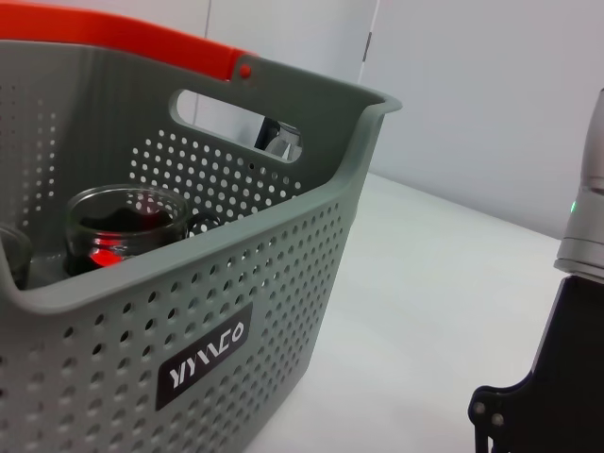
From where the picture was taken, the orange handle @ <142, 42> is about 42.4 cm away.
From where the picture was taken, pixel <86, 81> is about 42.5 cm away.
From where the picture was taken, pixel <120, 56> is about 42.9 cm away.
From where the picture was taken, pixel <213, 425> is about 25.9 cm away.
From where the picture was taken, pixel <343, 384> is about 39.1 cm away.
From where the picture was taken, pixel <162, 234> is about 34.6 cm away.
